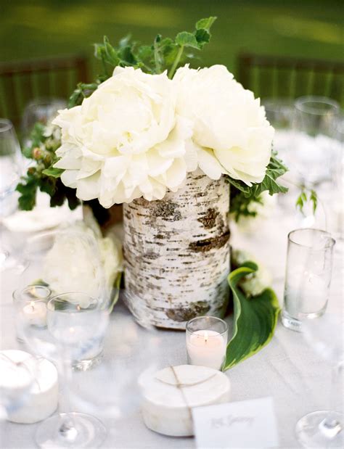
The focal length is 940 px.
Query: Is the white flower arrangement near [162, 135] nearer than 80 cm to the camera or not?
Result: No.
